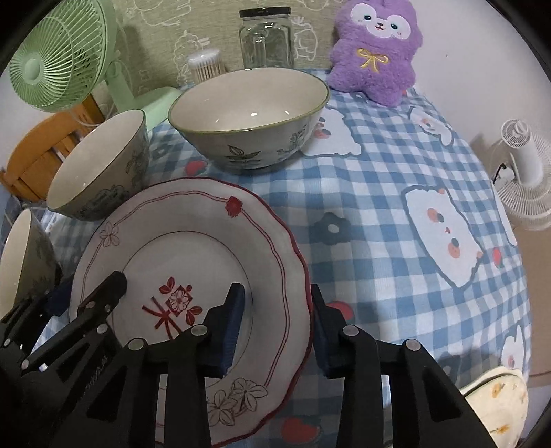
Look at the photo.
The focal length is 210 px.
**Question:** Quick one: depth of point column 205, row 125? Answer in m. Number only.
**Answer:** 0.163

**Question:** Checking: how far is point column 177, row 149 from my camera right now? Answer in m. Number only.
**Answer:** 0.212

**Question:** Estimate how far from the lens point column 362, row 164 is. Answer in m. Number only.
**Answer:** 0.181

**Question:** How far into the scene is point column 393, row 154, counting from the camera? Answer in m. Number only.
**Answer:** 0.188

